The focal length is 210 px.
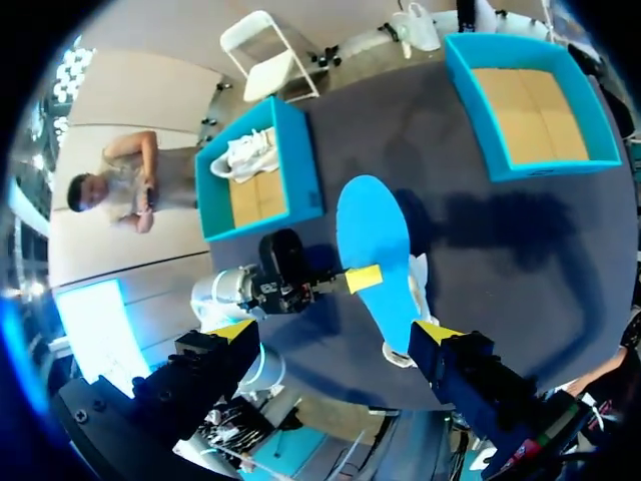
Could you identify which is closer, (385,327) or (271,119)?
(385,327)

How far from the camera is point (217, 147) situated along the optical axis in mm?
536

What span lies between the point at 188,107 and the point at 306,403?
357.3 centimetres

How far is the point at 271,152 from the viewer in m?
0.500

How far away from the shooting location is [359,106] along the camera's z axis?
445 mm

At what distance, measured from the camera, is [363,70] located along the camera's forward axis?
109.6 cm

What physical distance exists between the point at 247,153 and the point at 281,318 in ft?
1.702

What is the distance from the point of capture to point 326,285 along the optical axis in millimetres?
254

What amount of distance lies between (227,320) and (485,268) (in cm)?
52.3

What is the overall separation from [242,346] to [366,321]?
47.7 cm

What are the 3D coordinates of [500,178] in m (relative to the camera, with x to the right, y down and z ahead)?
(0.330, -0.135, 0.309)

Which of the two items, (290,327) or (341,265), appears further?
(290,327)

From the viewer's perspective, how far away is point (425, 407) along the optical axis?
0.475 metres

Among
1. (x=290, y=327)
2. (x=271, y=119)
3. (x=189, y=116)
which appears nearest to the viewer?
(x=271, y=119)

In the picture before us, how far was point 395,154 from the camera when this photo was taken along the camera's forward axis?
0.432 m

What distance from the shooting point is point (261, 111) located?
430 mm

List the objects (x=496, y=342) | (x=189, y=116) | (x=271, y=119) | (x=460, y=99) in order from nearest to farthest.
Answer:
(x=460, y=99) → (x=496, y=342) → (x=271, y=119) → (x=189, y=116)

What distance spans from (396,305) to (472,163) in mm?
350

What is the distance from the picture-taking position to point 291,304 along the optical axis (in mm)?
231

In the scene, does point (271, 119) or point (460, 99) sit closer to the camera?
point (460, 99)

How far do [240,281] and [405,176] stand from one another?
38.7cm

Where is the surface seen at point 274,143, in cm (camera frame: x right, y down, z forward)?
(-15.5, -26.6, 48.5)

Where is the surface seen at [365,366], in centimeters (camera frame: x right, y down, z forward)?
(8.9, 35.3, 54.7)
